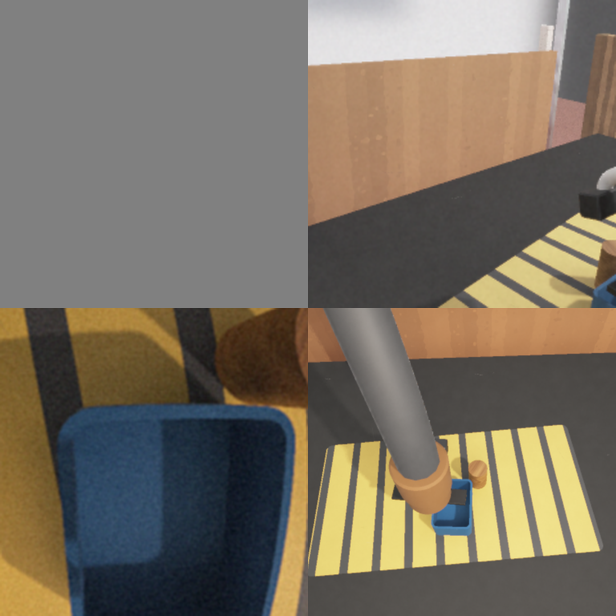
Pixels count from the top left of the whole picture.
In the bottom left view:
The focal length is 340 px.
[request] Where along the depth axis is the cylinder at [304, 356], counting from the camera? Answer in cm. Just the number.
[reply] 7.8
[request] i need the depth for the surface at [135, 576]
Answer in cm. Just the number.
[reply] 13.5
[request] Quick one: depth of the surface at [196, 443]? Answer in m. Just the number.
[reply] 0.130
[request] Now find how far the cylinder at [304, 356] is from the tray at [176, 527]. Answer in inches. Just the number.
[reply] 3.3
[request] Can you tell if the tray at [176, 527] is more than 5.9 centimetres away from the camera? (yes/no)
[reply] yes
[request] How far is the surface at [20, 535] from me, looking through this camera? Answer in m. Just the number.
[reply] 0.124
